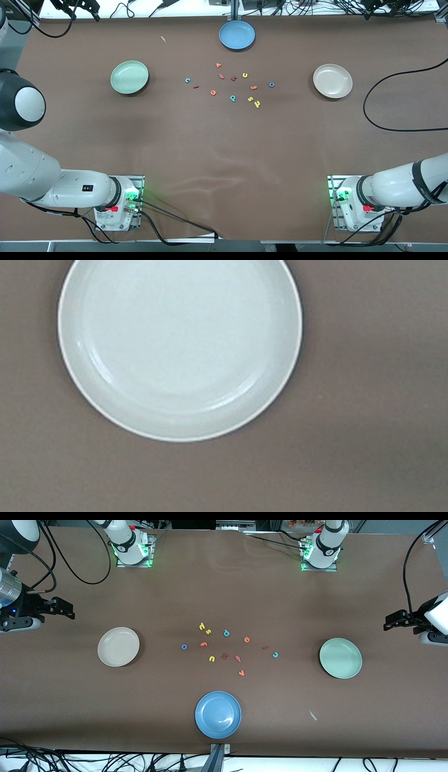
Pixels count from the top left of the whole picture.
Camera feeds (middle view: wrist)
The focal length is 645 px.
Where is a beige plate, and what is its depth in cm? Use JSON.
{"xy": [178, 323], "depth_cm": 54.3}
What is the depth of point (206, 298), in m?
0.54
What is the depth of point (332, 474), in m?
0.57
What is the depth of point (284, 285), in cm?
51.9
